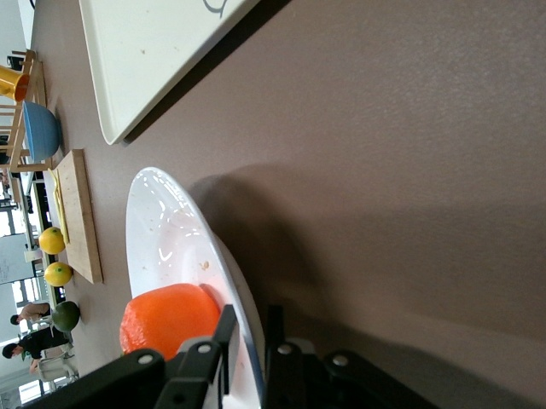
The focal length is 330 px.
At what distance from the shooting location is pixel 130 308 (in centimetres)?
19.0

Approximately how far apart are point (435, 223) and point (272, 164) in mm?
87

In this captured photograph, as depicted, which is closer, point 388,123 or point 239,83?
point 388,123

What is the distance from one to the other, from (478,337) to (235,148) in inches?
5.86

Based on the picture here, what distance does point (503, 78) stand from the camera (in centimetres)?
9.1

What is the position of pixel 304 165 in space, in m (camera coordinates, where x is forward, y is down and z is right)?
(0.155, -0.019, 0.014)

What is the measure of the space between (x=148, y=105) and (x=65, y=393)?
0.220 metres

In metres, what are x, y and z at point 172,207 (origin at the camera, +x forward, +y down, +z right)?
(0.221, 0.001, -0.069)

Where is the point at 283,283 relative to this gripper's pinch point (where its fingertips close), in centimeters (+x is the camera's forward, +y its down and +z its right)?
(1.4, -1.8, 1.5)

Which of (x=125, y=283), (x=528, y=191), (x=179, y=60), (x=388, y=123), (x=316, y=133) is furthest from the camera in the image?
(x=125, y=283)

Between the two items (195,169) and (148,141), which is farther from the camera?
(148,141)

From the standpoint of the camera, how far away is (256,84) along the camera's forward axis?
175mm

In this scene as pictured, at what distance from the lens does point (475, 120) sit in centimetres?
9.8

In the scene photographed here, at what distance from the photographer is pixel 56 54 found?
638 millimetres

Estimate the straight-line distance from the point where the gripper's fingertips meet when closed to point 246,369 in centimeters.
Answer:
3.9

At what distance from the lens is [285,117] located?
161 mm

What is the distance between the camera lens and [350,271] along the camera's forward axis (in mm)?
143

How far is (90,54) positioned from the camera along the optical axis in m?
0.379

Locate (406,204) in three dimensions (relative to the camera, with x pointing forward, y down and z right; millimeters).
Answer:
(119, 0, 47)

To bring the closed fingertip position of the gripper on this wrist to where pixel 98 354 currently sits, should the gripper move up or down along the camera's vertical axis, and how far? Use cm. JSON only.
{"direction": "down", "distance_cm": 28.4}

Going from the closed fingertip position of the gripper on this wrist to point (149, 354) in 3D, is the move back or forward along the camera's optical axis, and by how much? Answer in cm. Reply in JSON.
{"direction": "back", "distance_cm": 5.0}

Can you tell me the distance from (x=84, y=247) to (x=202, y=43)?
53.8 cm

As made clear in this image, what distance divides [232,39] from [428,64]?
11.9cm

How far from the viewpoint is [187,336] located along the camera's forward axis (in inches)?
7.03

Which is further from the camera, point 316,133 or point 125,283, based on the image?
point 125,283

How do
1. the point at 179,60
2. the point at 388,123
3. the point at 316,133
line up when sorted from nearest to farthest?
1. the point at 388,123
2. the point at 316,133
3. the point at 179,60

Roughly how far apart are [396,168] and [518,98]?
1.61 inches
